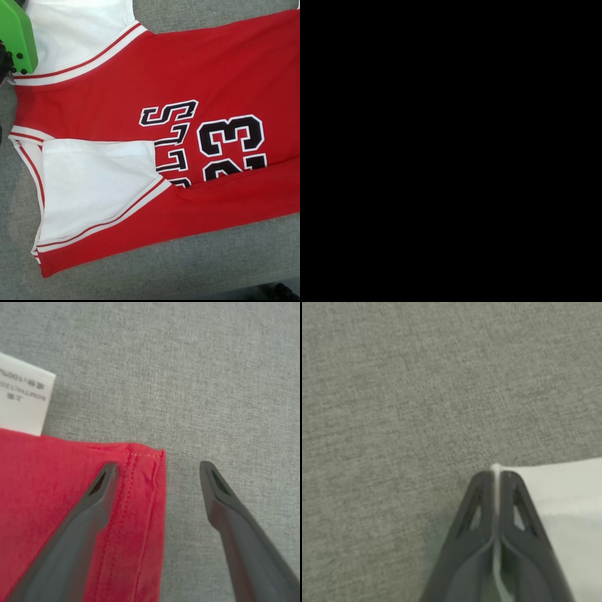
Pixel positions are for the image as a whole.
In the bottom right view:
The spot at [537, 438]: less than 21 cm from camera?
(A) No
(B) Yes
B
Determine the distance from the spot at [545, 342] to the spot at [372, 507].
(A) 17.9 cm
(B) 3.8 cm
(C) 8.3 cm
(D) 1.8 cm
C
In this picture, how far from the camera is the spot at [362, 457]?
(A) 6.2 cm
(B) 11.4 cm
B
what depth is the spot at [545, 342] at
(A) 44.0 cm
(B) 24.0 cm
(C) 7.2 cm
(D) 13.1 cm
D
